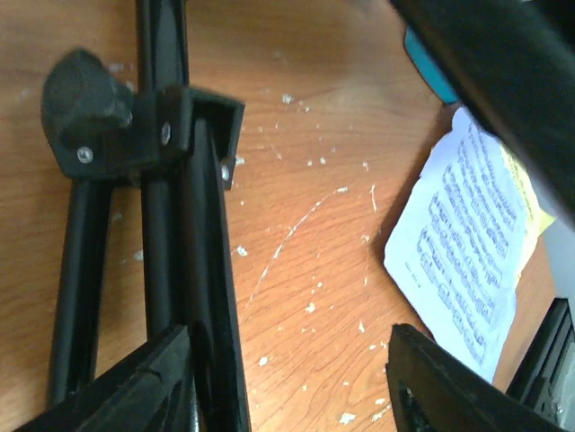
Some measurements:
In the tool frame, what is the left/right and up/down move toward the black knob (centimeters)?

5.5 cm left, 6.0 cm up

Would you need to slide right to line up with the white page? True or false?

true

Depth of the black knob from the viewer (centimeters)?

about 9.5 cm

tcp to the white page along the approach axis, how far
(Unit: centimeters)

about 21.3 cm

